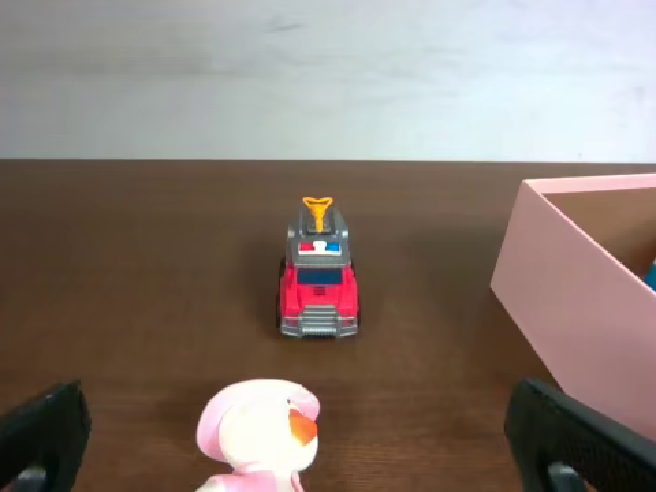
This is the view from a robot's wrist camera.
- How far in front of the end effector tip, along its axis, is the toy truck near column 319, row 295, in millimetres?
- Still 206 millimetres.
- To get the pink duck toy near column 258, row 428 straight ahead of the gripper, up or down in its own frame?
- Go down.
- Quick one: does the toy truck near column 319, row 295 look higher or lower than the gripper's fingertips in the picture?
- The toy truck near column 319, row 295 is higher in the picture.
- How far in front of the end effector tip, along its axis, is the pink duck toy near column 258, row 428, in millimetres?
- Still 94 millimetres.
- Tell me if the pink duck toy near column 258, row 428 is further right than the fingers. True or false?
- false
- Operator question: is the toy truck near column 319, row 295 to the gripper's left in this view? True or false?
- false
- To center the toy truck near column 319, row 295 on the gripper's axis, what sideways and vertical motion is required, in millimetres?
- The gripper should go 13 millimetres to the right and 103 millimetres down.
